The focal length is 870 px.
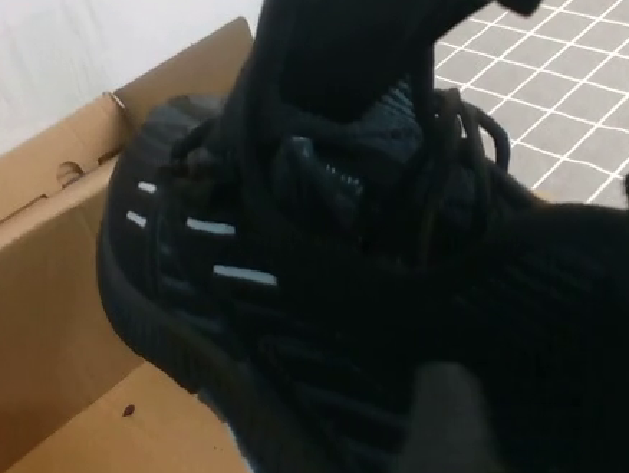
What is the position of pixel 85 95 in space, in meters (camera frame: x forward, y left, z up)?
(0.652, 0.170, 0.104)

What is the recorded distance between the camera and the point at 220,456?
1.532ft

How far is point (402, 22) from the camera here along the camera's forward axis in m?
0.196

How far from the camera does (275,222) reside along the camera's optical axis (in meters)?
0.213

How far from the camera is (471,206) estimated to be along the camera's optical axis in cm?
21.3

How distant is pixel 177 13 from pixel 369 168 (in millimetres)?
501

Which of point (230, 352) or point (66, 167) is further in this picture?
point (66, 167)

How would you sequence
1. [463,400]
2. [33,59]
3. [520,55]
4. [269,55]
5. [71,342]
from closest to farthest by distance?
[463,400], [269,55], [71,342], [33,59], [520,55]

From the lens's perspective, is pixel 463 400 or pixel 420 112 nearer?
pixel 463 400

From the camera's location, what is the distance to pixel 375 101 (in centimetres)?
21.6

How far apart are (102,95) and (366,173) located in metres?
0.477

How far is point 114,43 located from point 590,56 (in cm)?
37.9

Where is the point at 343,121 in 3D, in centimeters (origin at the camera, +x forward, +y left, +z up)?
(22.3, -0.8, 2.9)

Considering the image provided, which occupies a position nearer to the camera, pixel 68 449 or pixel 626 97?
pixel 68 449

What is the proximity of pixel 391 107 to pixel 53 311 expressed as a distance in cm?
29.2

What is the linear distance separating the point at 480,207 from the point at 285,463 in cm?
7.5

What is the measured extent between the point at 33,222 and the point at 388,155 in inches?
10.67

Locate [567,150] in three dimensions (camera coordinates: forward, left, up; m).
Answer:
(0.630, -0.183, 0.062)

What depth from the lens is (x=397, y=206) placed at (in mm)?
219

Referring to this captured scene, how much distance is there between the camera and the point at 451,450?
3.34 inches

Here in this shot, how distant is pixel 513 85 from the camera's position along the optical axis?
0.704 meters

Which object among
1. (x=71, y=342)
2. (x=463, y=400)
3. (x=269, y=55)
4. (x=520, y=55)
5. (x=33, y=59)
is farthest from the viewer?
(x=520, y=55)

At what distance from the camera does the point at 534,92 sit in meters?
0.692
